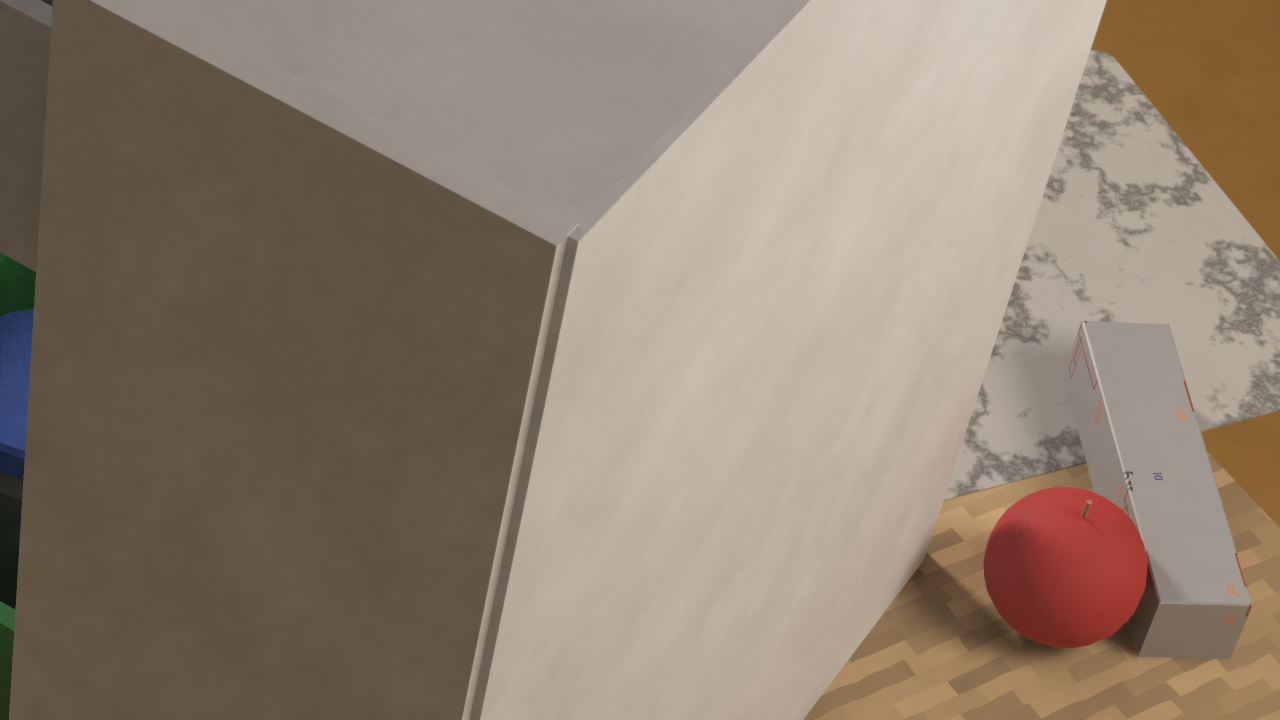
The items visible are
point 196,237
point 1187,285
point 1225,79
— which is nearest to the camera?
point 196,237

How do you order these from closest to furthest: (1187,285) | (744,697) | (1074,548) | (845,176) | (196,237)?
(196,237)
(845,176)
(744,697)
(1074,548)
(1187,285)

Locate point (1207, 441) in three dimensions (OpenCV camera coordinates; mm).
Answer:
(431, 62, 2729)

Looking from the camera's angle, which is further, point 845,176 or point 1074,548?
point 1074,548

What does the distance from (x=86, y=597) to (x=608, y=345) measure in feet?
0.76

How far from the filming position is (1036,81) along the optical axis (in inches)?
55.36

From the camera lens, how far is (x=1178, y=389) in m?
1.74

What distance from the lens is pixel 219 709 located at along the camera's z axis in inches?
46.39

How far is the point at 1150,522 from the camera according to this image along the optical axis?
1676mm

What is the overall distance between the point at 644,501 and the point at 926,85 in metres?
0.19

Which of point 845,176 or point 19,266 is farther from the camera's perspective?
point 19,266

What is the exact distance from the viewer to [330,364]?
1.05 metres

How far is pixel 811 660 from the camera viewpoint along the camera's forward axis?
156.0cm

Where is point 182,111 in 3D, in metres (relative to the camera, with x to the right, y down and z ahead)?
(-0.130, -0.071, 1.020)

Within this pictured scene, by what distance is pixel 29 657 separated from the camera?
1218mm

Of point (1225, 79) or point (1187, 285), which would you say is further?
point (1225, 79)

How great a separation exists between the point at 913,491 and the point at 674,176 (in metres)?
0.58

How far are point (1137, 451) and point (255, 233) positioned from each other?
0.76 metres

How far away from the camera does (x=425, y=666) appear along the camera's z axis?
1.11m

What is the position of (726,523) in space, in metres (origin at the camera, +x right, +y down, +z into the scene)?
(0.031, 0.059, 1.292)

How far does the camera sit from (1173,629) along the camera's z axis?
1656 mm

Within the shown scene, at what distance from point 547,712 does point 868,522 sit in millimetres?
362

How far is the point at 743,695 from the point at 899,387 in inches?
5.55
